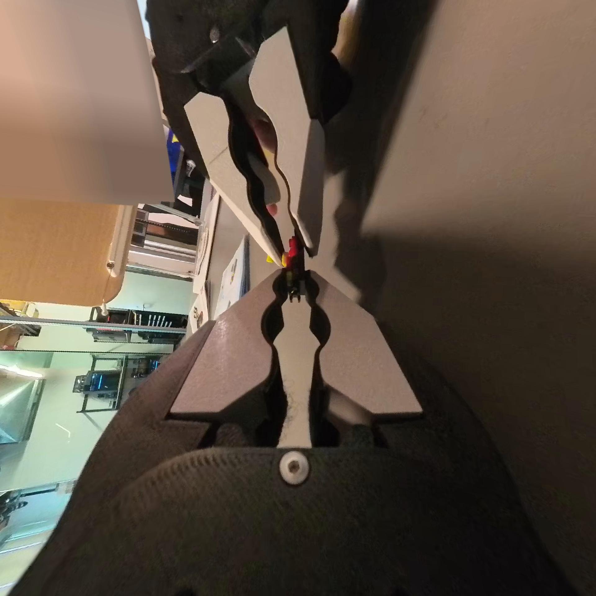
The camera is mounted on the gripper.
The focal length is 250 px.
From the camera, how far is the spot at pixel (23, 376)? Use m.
Looks like 4.662 meters.
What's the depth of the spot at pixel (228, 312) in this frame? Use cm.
10.0 centimeters.
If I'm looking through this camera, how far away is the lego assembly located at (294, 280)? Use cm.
13.0 centimeters, roughly.
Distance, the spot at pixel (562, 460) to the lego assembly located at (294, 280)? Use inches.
About 4.3 inches.
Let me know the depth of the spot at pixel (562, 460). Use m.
About 0.064 meters from the camera.
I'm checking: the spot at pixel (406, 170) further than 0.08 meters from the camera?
Yes.
